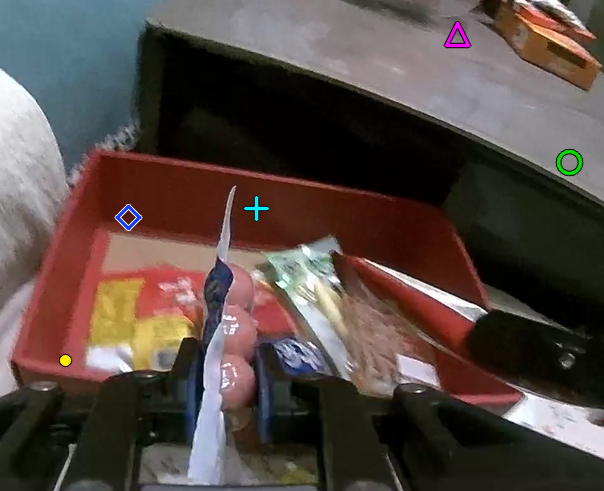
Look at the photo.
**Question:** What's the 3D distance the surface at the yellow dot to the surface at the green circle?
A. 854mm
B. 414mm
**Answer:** B.

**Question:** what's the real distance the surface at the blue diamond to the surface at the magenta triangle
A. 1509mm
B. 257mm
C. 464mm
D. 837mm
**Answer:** C.

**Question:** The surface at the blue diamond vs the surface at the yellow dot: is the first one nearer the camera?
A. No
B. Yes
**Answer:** A.

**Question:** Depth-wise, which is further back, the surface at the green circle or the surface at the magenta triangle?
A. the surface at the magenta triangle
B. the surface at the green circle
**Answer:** A.

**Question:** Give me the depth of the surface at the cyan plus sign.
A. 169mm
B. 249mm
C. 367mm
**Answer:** C.

